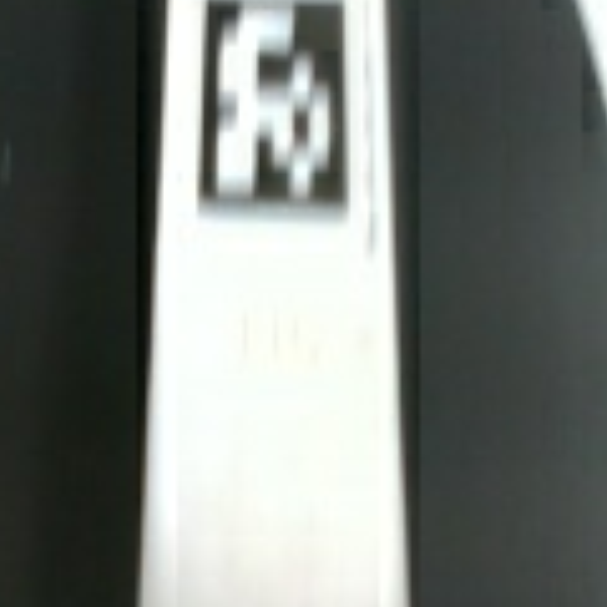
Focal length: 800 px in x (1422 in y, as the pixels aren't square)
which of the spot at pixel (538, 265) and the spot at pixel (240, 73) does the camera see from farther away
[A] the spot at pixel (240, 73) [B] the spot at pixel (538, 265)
[B] the spot at pixel (538, 265)

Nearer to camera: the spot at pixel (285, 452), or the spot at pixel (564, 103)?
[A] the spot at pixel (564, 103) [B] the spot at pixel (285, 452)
[B] the spot at pixel (285, 452)

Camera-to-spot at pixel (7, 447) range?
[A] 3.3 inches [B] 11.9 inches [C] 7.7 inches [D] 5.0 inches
[D] 5.0 inches

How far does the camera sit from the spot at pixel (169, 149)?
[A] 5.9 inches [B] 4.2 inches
[B] 4.2 inches

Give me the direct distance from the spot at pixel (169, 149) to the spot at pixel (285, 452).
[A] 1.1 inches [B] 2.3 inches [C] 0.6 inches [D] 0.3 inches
[A] 1.1 inches

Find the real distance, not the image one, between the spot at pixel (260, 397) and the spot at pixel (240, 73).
1.1 inches

